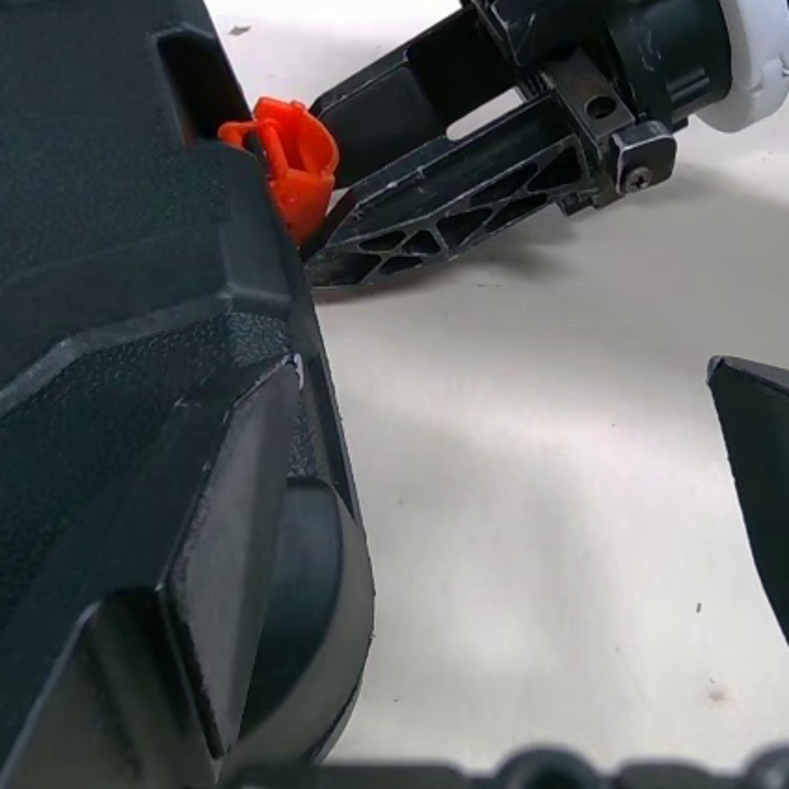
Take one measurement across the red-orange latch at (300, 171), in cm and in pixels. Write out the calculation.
Physical size ≈ 2.9 cm
Endpoints: (254, 108), (328, 209)
Size in the image = √((328 − 254)² + (209 − 108)²) = 125 px
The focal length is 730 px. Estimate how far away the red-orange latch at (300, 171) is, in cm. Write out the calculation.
Depth = focal length × physical size ÷ size in the image = 730 × 2.9 ÷ 125 = 16.9 cm
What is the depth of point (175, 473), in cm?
6.9
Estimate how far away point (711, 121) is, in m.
0.179
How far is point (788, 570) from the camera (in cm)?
8.4
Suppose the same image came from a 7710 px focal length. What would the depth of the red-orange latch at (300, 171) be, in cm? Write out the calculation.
Depth = focal length × physical size ÷ size in the image = 7710 × 2.9 ÷ 125 = 178.9 cm
